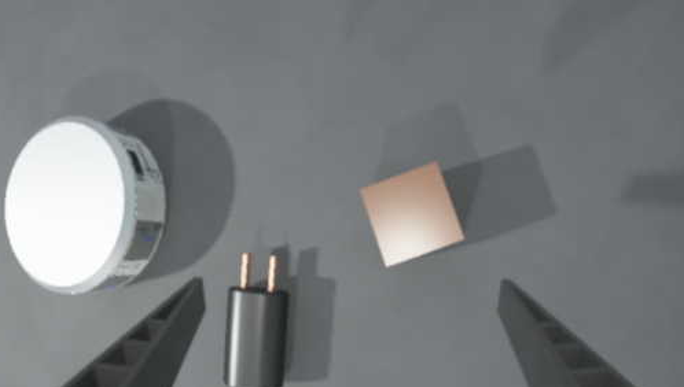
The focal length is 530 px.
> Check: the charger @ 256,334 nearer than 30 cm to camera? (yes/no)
Yes
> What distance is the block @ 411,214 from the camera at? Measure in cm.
Roughly 19.8 cm
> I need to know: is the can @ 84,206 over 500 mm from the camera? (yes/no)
No
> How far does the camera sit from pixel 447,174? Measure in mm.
Roughly 227 mm
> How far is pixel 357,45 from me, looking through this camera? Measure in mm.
Roughly 241 mm
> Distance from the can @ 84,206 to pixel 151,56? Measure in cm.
Roughly 8.9 cm
